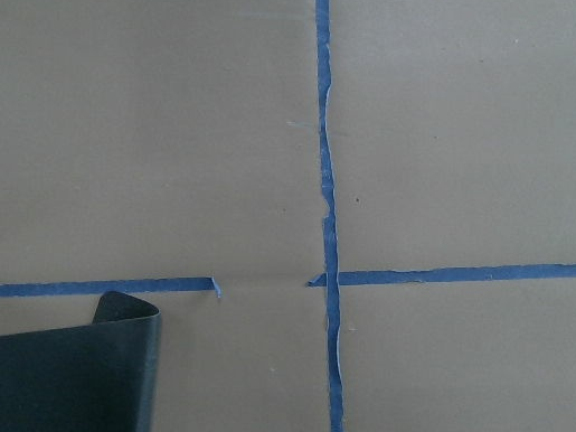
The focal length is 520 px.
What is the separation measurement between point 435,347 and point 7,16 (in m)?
0.417

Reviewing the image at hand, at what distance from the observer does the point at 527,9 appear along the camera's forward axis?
372 millimetres

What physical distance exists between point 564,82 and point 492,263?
0.142 meters

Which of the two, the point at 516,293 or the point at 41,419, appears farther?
the point at 41,419

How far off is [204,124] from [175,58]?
56 millimetres

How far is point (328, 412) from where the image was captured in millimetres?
376

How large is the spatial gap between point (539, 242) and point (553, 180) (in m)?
0.045

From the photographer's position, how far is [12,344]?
15.85 inches

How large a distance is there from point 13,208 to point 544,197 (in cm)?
39.8

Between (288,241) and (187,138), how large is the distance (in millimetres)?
110

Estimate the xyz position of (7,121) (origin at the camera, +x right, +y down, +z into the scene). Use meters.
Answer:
(-0.219, -0.074, 0.410)

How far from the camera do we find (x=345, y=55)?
384 millimetres

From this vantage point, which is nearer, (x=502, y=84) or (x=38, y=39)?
(x=502, y=84)

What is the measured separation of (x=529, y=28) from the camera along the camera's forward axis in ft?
1.218

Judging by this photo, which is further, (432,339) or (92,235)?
(92,235)

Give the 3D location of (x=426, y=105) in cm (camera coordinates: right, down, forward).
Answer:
(10.2, -8.1, 37.7)

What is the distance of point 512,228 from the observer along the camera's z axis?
36.8 centimetres

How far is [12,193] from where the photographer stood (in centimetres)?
40.8

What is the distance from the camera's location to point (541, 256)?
36.5 centimetres

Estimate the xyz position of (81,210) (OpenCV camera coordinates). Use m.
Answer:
(-0.158, -0.004, 0.402)

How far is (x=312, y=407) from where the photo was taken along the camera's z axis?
378 mm
